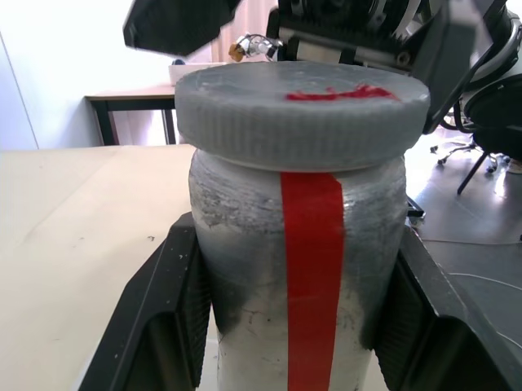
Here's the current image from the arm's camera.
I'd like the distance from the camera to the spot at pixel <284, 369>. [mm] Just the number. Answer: 72
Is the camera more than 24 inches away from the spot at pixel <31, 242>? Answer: no
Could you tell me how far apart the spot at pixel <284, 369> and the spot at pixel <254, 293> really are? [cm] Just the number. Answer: 2.3
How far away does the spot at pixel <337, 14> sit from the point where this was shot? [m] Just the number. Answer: 0.125
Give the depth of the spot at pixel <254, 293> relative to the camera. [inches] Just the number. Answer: 2.5
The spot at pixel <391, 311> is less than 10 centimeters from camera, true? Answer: yes
